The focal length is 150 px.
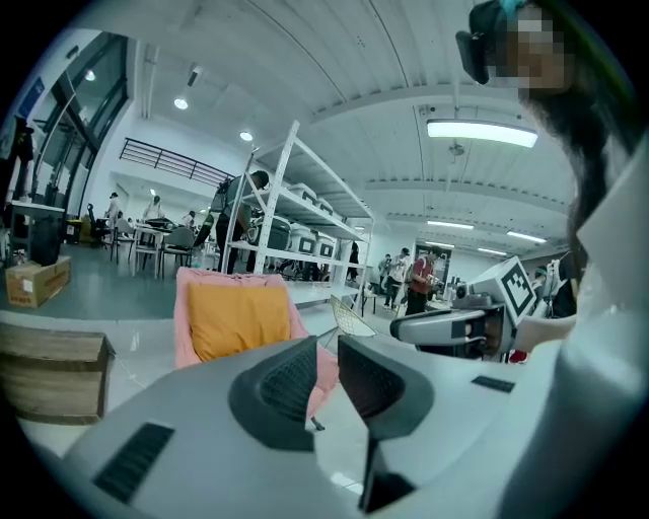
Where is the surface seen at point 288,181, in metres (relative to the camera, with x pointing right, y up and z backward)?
(-0.408, 0.900, -1.624)

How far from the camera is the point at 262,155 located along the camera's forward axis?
1.159 m

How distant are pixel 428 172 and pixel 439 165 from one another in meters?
0.283

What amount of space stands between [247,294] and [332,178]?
1.328 m

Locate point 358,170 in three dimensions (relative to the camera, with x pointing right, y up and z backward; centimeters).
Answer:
(68.5, 176.8, -273.5)

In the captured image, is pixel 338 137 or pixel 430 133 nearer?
pixel 430 133

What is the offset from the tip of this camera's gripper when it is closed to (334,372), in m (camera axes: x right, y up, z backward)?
(0.037, -0.445, -0.473)

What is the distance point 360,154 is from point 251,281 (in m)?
2.574

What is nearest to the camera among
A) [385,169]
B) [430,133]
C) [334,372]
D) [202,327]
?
[202,327]

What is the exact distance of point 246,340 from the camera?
1.858 ft

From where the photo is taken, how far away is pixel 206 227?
1395 millimetres

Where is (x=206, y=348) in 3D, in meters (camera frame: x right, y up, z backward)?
(-0.433, -0.327, -0.433)

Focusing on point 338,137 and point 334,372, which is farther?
point 338,137

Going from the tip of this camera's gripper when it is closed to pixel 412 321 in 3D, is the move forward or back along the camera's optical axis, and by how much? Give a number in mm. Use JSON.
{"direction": "forward", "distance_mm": 33}

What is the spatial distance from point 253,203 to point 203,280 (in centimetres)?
90.9

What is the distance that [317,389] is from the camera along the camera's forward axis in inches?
21.32

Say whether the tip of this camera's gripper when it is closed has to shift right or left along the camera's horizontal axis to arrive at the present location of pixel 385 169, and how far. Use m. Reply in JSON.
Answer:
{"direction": "right", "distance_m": 1.140}

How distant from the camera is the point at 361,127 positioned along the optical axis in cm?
163.7

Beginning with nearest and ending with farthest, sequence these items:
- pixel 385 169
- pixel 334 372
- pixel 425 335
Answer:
1. pixel 425 335
2. pixel 334 372
3. pixel 385 169

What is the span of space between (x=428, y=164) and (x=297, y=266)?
263.6 cm

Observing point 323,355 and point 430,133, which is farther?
point 430,133

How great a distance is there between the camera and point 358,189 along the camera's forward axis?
316.8cm

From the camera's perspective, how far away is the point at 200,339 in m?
0.440

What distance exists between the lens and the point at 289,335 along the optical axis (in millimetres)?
747

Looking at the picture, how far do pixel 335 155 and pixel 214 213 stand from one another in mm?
2158

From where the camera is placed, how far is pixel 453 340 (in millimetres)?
118

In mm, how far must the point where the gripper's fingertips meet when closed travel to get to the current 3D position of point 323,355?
655
